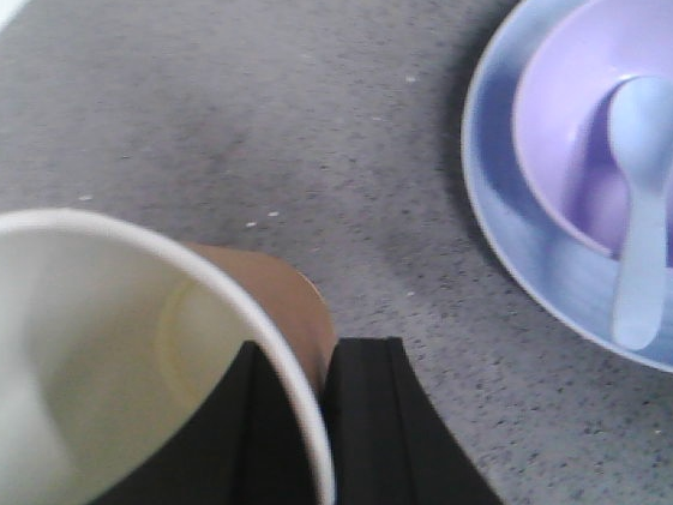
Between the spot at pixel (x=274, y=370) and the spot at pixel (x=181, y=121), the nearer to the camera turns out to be the spot at pixel (x=274, y=370).
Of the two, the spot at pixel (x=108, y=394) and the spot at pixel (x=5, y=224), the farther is the spot at pixel (x=108, y=394).
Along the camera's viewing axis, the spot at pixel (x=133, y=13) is 392 mm out.
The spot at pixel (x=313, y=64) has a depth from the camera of 354 mm.
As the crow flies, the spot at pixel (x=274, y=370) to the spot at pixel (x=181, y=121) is 301 mm.
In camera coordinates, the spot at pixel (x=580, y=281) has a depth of 277 mm.
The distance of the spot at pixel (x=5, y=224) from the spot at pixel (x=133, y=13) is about 343 mm.
